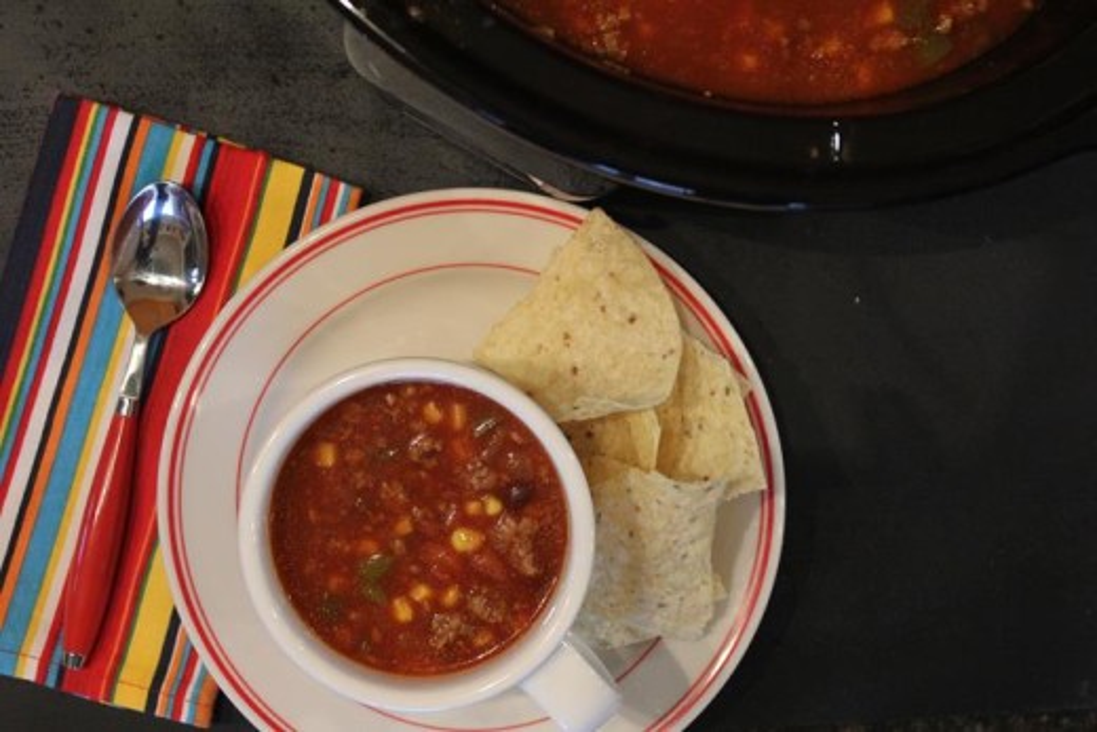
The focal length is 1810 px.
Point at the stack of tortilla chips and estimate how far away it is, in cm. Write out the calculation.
Position in the image: (631, 429)
Edge pixels: (581, 226), (690, 636)
Size in pixels = sqrt((690 - 581)^2 + (636 - 226)^2) = 424 px
Actual size: about 14.6 cm
Depth = focal length * actual size / size in pixels = 1810 * 14.6 / 424 = 62.3 cm
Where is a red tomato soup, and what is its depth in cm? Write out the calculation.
Position in the image: (418, 528)
Edge pixels: (271, 507), (564, 547)
Size in pixels = sqrt((564 - 271)^2 + (547 - 507)^2) = 296 px
Actual size: about 9.7 cm
Depth = focal length * actual size / size in pixels = 1810 * 9.7 / 296 = 59.3 cm
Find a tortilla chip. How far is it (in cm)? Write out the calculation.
Position in the image: (591, 330)
Edge pixels: (541, 403), (642, 249)
Size in pixels = sqrt((642 - 541)^2 + (403 - 249)^2) = 184 px
Actual size: about 6.3 cm
Depth = focal length * actual size / size in pixels = 1810 * 6.3 / 184 = 62.0 cm
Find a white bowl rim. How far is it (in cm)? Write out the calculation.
Position in the image: (391, 682)
Edge pixels: (252, 467), (564, 631)
Size in pixels = sqrt((564 - 252)^2 + (631 - 467)^2) = 352 px
Actual size: about 11.5 cm
Depth = focal length * actual size / size in pixels = 1810 * 11.5 / 352 = 59.1 cm
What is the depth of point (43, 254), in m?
0.667
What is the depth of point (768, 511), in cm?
64.8
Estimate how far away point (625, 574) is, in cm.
62.8
